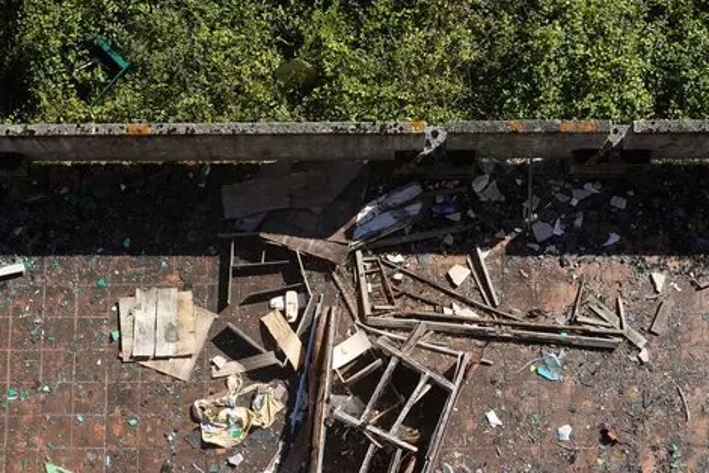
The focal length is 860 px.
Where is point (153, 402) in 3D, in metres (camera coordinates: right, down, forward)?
(-2.04, 1.69, 8.73)

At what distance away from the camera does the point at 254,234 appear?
8913mm

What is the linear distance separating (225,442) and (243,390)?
1.75ft

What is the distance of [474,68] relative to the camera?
996 centimetres

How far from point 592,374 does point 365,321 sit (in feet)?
7.66

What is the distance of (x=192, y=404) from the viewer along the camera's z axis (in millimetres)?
8704

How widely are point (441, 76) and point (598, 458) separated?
4510mm

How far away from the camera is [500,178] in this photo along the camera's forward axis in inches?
353

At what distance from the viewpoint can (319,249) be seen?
8883 mm

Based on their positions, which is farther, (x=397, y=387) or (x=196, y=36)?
(x=196, y=36)

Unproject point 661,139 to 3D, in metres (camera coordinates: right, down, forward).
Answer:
(2.91, -0.92, 8.21)

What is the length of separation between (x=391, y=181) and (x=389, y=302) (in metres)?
1.25

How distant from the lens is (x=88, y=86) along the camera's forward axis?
10.4 meters

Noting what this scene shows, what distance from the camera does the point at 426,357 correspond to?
8.66 metres

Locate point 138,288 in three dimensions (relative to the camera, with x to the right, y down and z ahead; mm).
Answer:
(-2241, 539, 8935)

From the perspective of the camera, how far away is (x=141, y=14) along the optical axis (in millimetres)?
10251

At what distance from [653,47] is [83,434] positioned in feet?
24.5

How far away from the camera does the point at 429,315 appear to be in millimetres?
8747

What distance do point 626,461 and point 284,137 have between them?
464 cm

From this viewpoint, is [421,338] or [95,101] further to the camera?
[95,101]
